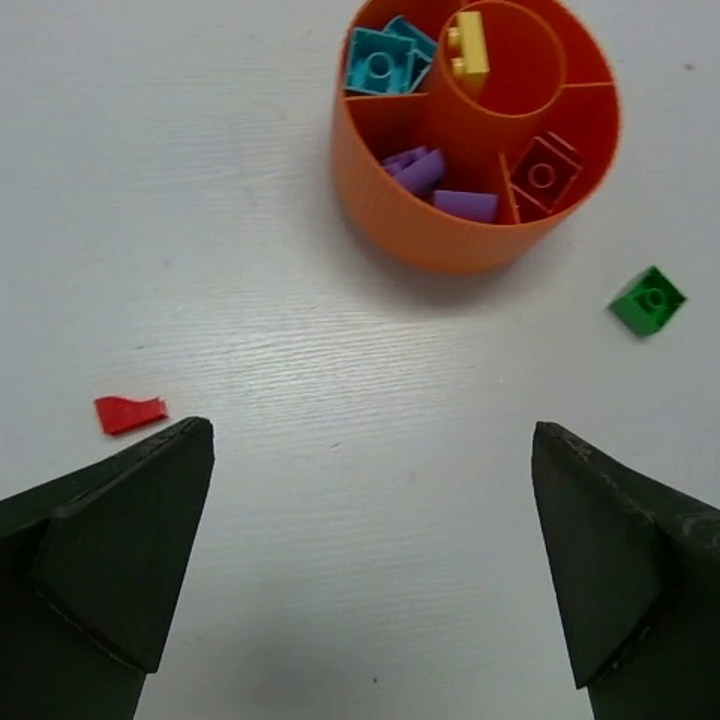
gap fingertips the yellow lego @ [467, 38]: 0.206 meters
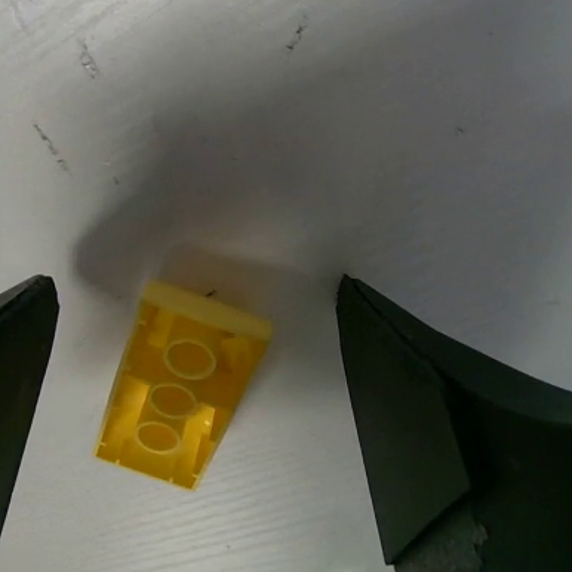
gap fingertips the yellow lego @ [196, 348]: 0.016 meters
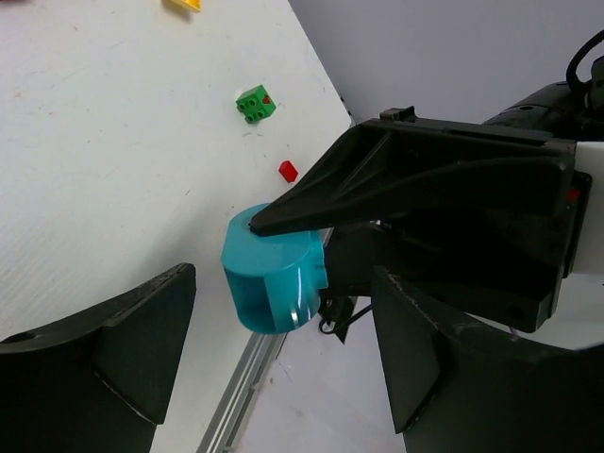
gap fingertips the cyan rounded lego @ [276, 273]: 0.007 meters
